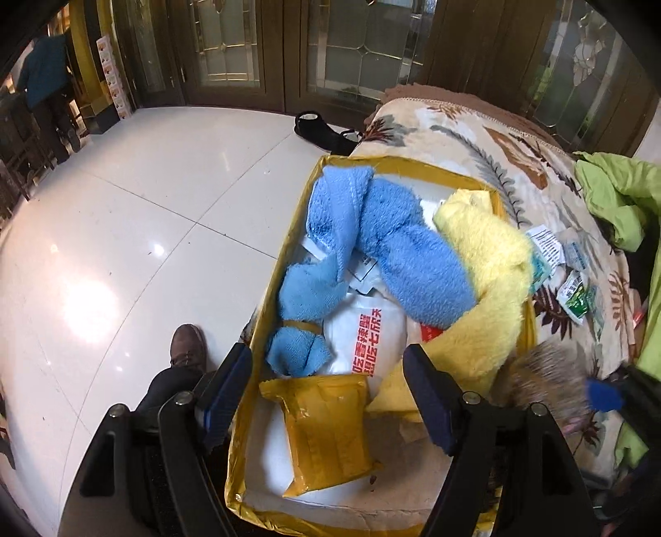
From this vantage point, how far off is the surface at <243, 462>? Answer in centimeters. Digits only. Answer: 12.1
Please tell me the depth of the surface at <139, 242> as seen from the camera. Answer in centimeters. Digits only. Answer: 70.7
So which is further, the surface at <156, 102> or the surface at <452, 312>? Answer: surface at <156, 102>
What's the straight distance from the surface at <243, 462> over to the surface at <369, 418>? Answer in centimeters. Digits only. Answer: 8.7
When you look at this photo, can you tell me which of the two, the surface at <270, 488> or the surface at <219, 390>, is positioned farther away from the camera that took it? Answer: surface at <270, 488>
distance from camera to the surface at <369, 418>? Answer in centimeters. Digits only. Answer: 15.0
